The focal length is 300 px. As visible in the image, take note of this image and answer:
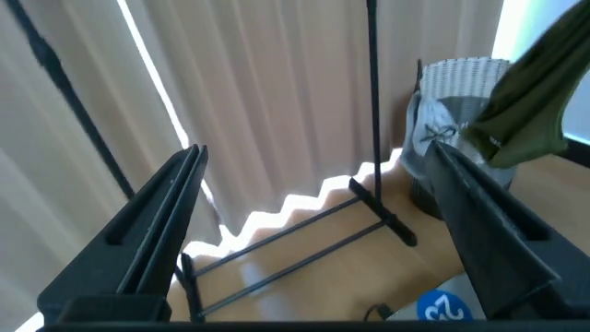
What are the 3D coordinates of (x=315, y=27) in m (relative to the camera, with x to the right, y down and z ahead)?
(0.082, -0.440, 0.968)

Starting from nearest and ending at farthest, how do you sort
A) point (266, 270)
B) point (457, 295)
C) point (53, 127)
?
point (457, 295), point (53, 127), point (266, 270)

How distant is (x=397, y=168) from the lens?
1.353 metres

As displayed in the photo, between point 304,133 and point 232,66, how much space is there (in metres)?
0.351

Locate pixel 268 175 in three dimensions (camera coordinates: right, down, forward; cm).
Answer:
(-8.0, 4.0, 114.1)

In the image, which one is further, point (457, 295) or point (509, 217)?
point (457, 295)

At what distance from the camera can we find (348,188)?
4.323 feet

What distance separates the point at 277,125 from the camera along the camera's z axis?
108.5cm

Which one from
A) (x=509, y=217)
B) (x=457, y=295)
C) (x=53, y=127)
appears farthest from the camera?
(x=53, y=127)

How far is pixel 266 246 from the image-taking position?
1.145 m

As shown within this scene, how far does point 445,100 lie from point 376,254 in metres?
0.658

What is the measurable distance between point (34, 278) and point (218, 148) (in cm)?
73.2

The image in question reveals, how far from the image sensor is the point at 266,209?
1.239m

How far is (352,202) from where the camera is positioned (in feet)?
4.051

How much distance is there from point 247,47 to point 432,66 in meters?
0.658

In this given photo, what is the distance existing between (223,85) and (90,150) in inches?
16.03

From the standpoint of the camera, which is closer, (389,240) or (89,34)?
(89,34)

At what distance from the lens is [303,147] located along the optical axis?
1.135m

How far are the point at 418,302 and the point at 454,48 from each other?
105.4 cm

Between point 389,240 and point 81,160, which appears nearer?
point 81,160

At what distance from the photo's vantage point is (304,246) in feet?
3.654

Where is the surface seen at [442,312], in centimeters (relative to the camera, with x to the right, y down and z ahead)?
(32.1, 31.1, 63.3)

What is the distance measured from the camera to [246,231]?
4.004 ft
